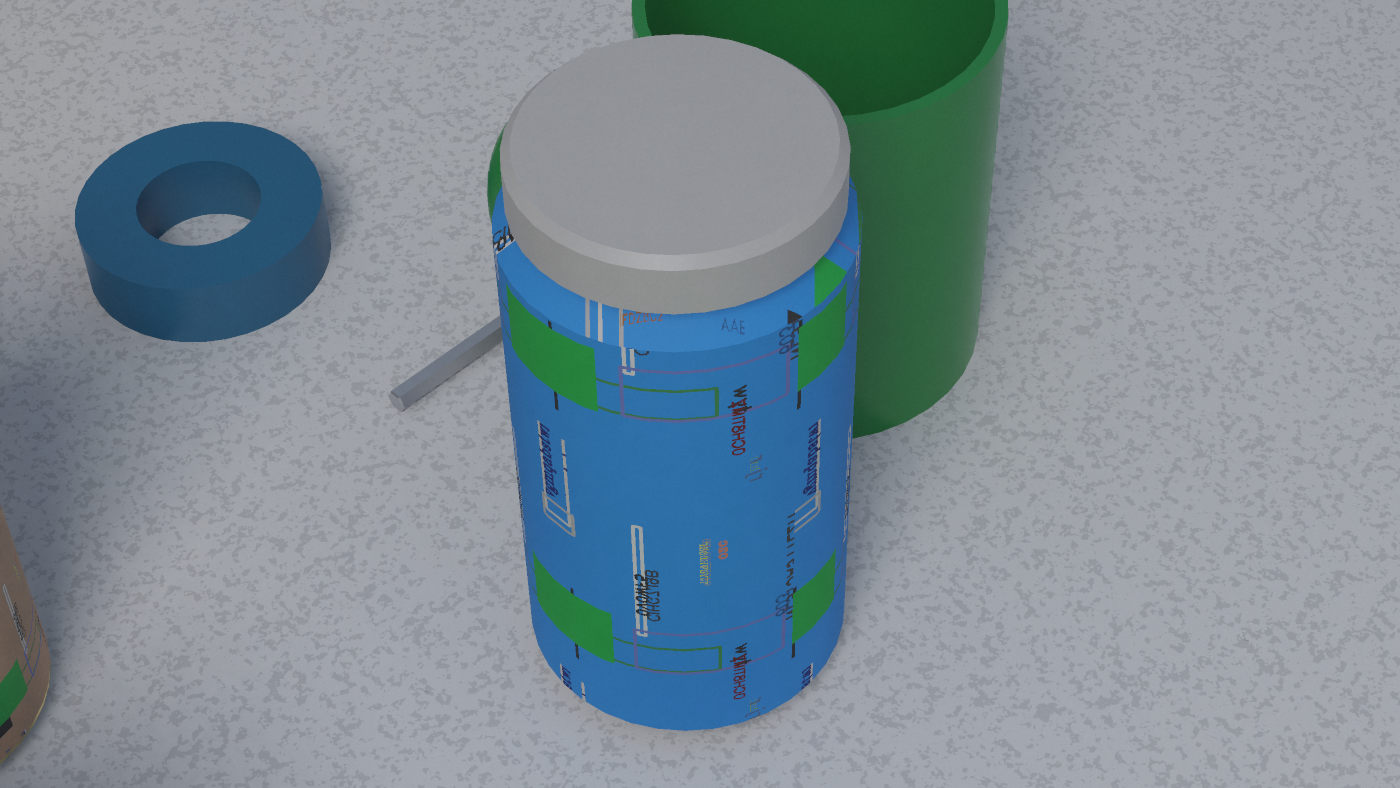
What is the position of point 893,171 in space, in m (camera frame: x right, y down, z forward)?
(0.042, -0.049, 0.548)

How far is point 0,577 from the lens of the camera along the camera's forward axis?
0.52 meters

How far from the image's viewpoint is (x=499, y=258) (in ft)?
1.55

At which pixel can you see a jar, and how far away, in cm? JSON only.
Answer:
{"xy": [681, 373], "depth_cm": 46.1}

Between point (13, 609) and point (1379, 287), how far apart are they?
347 millimetres

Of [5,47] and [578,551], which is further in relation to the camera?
[5,47]

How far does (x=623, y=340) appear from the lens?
0.46 m

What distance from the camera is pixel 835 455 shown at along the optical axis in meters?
0.51

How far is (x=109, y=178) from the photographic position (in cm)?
64.9

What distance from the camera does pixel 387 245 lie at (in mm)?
658

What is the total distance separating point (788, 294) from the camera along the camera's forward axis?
462mm

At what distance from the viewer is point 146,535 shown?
0.59m

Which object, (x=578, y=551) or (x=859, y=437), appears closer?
(x=578, y=551)

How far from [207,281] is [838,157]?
0.22 meters

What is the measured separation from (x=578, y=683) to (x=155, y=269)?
0.17 metres

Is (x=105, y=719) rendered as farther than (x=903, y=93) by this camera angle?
No

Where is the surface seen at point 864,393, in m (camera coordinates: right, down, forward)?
(0.039, 0.000, 0.599)

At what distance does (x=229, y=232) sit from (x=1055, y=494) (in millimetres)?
230
